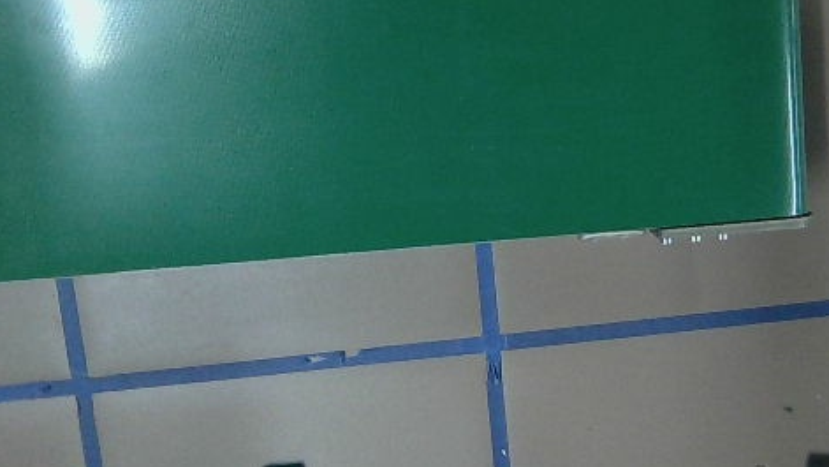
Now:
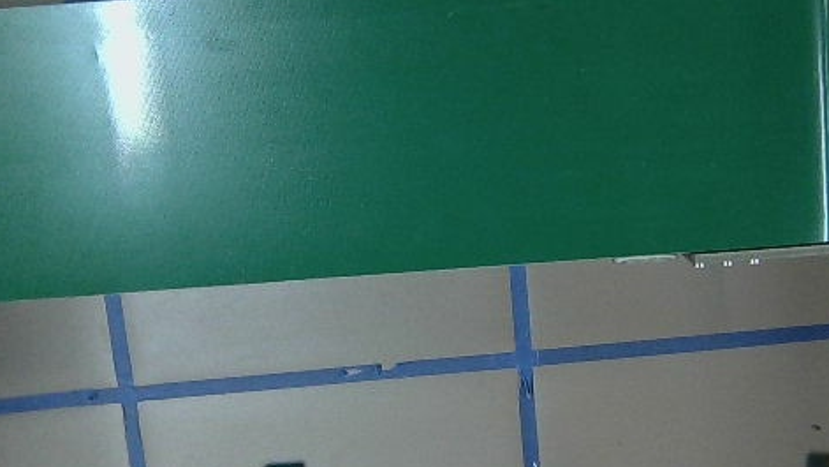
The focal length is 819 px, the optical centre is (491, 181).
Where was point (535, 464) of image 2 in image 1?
[505, 452]
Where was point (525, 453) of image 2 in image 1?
[494, 440]
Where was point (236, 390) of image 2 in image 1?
[195, 380]
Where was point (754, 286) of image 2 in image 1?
[723, 264]
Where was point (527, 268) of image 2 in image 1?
[494, 247]
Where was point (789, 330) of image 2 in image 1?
[760, 309]
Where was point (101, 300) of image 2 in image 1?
[52, 285]
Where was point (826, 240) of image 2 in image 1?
[794, 214]
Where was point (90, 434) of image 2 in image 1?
[43, 429]
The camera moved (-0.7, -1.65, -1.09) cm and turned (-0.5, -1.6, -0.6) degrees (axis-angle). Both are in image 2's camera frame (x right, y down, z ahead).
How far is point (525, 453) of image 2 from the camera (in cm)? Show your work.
Match in image 1: (494, 440)
Lens distortion: small
Without the rotation = (494, 440) rotated by (0.5, 1.6, 0.6) degrees = (514, 432)
Disparity in y = 432 - 453 = -21 px
Pixels from centre = 432 - 181 = 251 px
Depth = (focal length × move down - pixels from centre × move ahead) / disparity = (819 × (-1.65) - 251 × (-1.09)) / (-21) = (-1351.35 - (-273.59)) / (-21) = -1077.76 / (-21) = 51.3 cm
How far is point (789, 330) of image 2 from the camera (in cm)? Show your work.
Match in image 1: (760, 309)
Lens distortion: small
Without the rotation = (760, 309) rotated by (0.5, 1.6, 0.6) degrees = (784, 306)
Disparity in y = 306 - 330 = -24 px
Pixels from centre = 306 - 181 = 125 px
Depth = (focal length × move down - pixels from centre × move ahead) / disparity = (819 × (-1.65) - 125 × (-1.09)) / (-24) = (-1351.35 - (-136.25)) / (-24) = -1215.1 / (-24) = 50.6 cm
